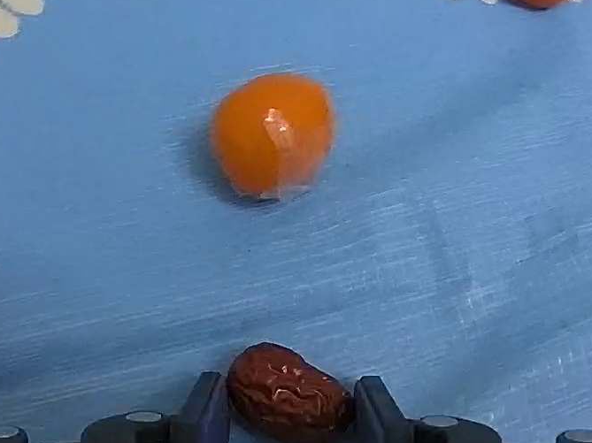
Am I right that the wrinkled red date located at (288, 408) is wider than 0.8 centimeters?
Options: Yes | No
Yes
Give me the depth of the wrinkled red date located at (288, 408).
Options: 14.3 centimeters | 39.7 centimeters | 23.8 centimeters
14.3 centimeters
